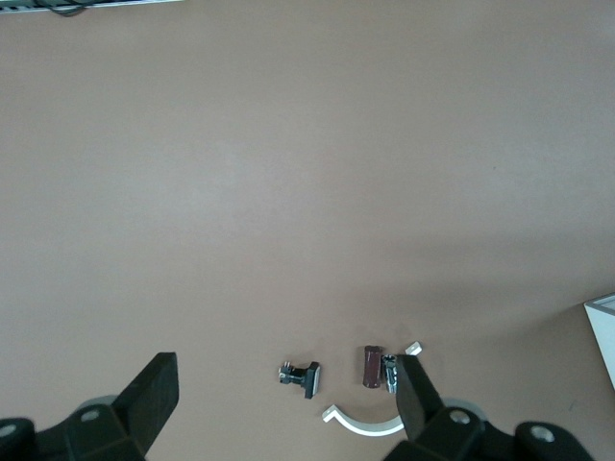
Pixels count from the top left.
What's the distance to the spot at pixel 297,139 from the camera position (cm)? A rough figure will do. 60 cm.
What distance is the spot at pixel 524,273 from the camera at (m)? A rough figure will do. 0.59 m.
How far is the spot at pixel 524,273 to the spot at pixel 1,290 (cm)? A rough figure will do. 89 cm.
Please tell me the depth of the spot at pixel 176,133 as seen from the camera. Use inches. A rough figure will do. 24 in.
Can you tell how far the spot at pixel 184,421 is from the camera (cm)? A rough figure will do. 65 cm.
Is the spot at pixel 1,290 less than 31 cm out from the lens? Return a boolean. False
